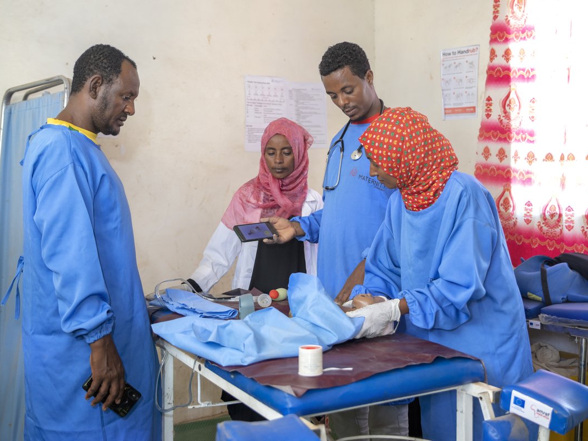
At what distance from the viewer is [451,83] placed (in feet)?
10.6

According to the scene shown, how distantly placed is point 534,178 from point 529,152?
137 mm

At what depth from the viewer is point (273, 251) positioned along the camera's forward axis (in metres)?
2.50

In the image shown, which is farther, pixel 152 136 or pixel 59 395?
pixel 152 136

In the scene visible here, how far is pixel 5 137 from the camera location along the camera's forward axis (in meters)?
2.41

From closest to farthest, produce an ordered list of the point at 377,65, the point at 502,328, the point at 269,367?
the point at 269,367, the point at 502,328, the point at 377,65

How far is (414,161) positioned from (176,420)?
226 centimetres

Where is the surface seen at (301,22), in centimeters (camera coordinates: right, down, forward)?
(5, -128, 358)

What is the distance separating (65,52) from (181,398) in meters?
1.95

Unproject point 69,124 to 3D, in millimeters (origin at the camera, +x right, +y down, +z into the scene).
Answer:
(-661, -283, 1636)

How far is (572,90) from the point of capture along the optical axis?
2567mm

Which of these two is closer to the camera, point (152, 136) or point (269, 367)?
point (269, 367)

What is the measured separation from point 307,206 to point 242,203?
310 mm

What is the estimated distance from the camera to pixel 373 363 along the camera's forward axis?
4.03 feet

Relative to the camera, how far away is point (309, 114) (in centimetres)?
360

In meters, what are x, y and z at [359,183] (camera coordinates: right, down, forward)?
(0.25, -0.14, 2.11)

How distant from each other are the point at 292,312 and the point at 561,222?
1724 millimetres

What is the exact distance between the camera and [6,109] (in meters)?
2.42

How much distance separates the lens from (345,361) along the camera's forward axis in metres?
1.25

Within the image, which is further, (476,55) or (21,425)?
(476,55)

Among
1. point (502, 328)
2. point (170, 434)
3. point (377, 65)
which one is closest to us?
point (502, 328)

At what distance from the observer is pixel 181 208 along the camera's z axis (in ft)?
10.3

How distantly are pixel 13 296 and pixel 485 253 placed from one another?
77.1 inches
